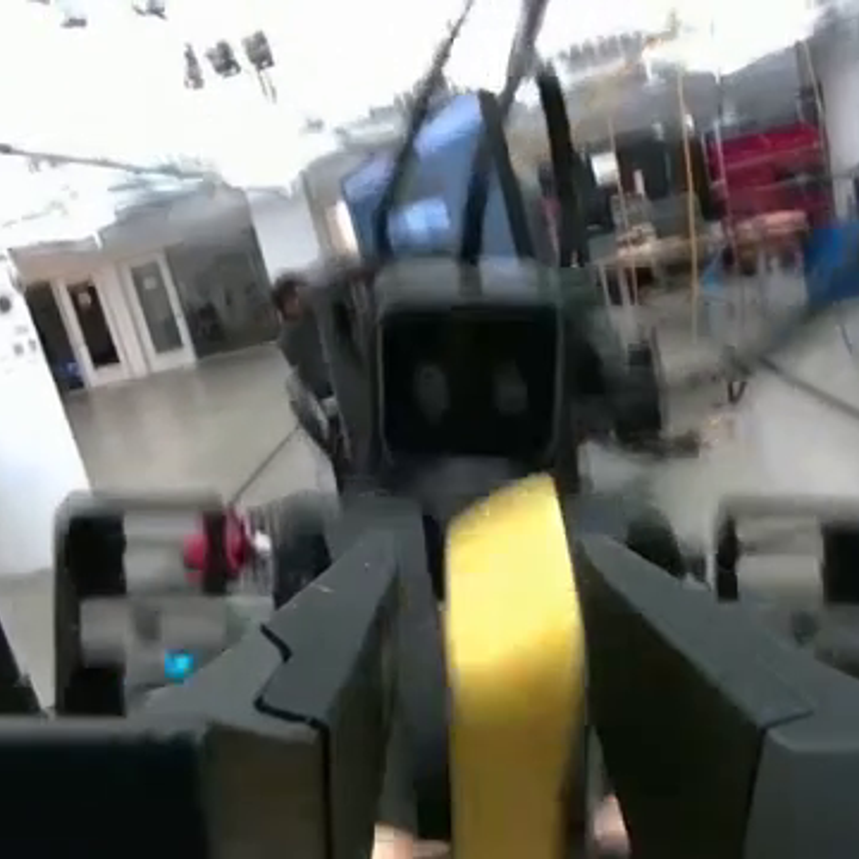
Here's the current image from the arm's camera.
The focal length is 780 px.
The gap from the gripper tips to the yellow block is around 3.3 cm.
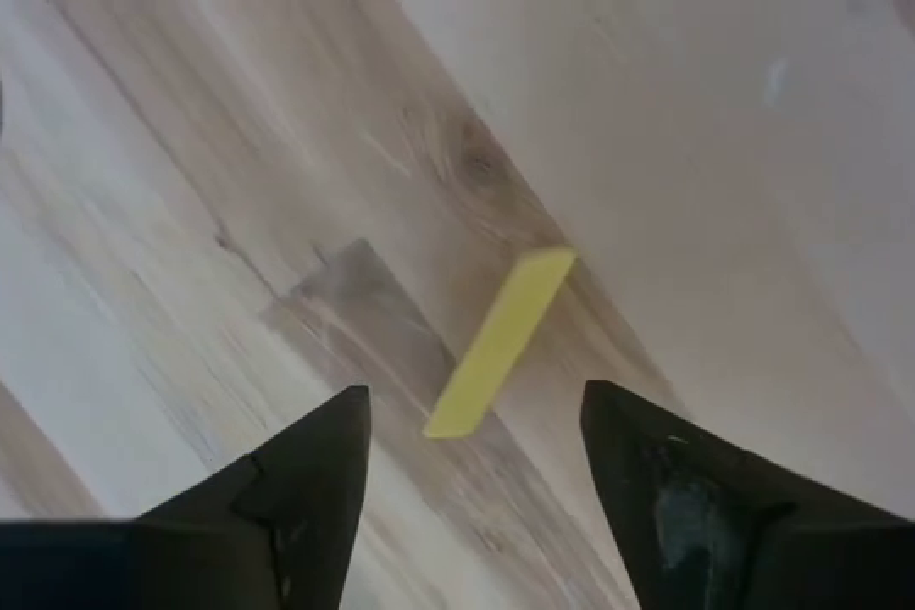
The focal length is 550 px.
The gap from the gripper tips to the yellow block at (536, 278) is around 4.6 cm.
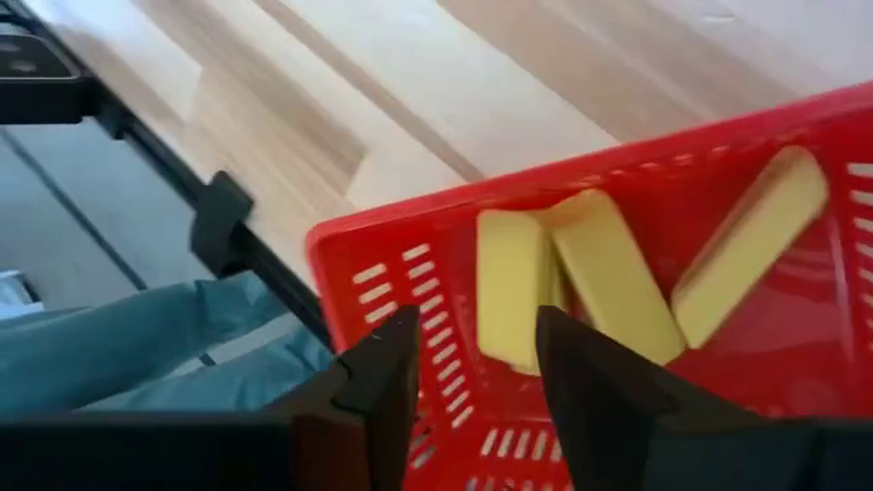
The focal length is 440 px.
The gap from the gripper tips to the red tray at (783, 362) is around 10.1 cm.
